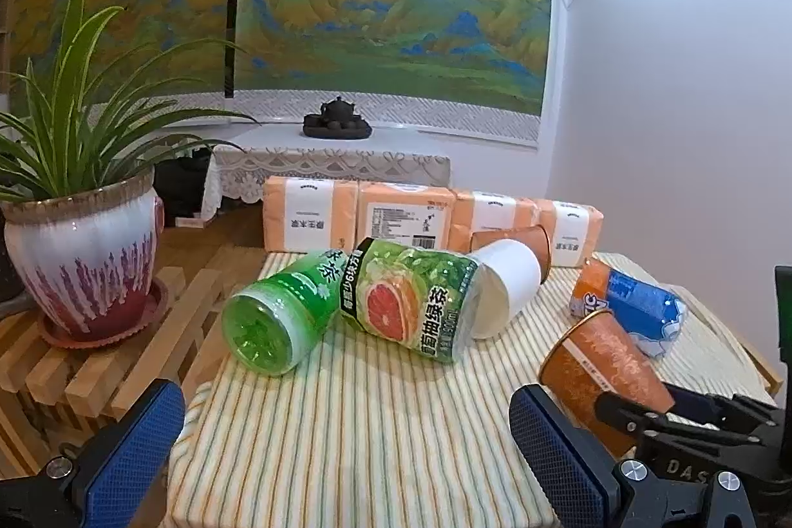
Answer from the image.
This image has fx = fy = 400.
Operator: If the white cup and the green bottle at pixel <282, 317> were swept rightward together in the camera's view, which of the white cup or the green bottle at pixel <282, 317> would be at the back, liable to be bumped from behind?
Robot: the green bottle
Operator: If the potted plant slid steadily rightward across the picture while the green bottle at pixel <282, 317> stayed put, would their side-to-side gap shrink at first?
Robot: yes
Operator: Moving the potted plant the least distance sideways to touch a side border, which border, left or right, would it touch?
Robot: left
